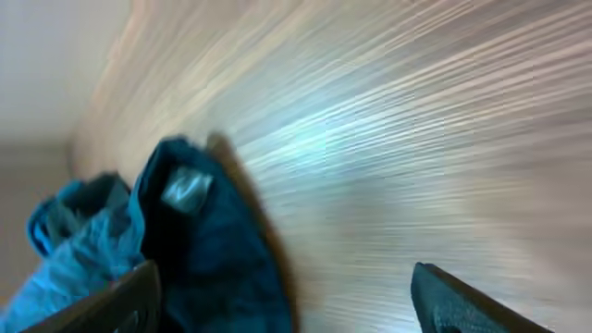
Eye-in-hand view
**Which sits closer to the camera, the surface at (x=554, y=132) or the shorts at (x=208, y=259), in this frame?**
The closer one is the surface at (x=554, y=132).

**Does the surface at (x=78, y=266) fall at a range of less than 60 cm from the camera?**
Yes

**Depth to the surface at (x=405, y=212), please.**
14.3 cm from the camera.

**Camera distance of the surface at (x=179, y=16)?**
29.2 cm.

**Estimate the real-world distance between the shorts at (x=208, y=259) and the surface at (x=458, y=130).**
I'd say 17.6 cm.

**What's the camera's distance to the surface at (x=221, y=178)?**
It's about 23.3 cm away.

